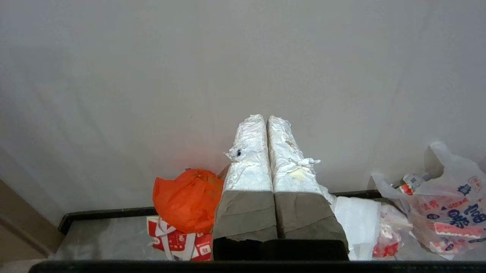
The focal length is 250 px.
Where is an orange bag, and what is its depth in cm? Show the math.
Location: (186, 196)
Edge pixels: (178, 229), (192, 169)
Span in the image = sqrt((192 - 178)^2 + (229 - 169)^2) = 62 px
Real span: about 18.6 cm
Distance = focal length * real span / span in the image = 250 * 18.6 / 62 = 75.0 cm
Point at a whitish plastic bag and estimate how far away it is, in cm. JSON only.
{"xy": [444, 209], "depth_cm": 74.8}
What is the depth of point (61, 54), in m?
0.561
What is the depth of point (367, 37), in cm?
56.3
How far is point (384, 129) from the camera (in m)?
0.754
